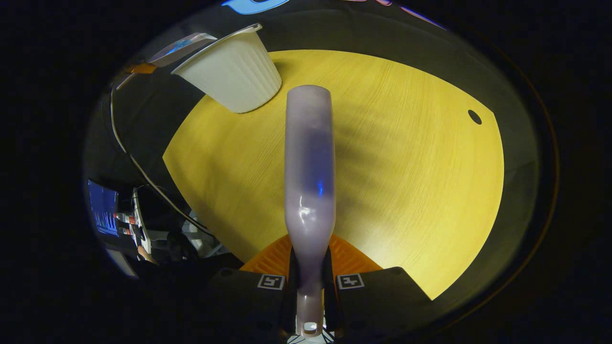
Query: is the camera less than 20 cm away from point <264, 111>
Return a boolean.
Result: false
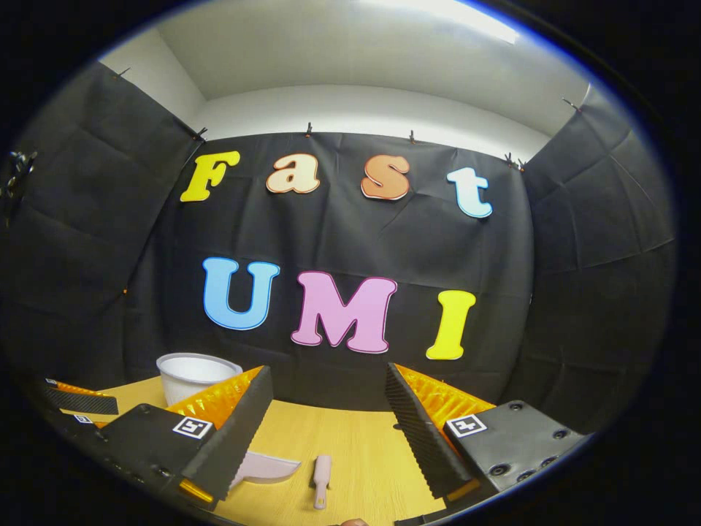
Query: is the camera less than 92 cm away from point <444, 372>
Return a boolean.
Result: true
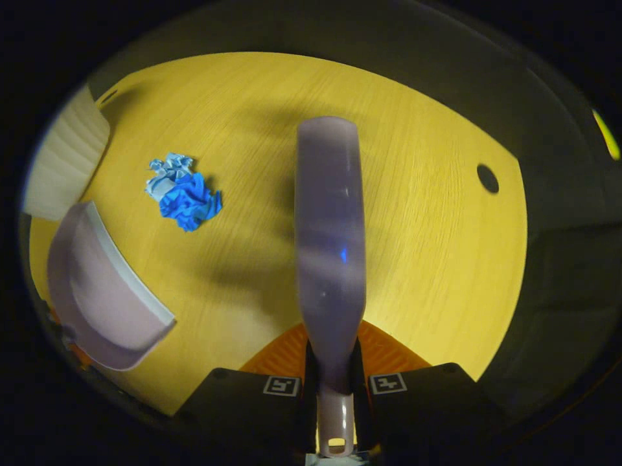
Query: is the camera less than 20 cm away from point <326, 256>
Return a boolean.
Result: true
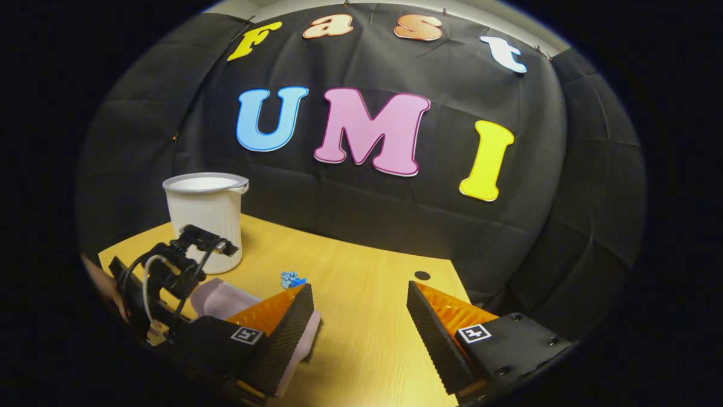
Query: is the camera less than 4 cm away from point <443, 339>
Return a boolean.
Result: false
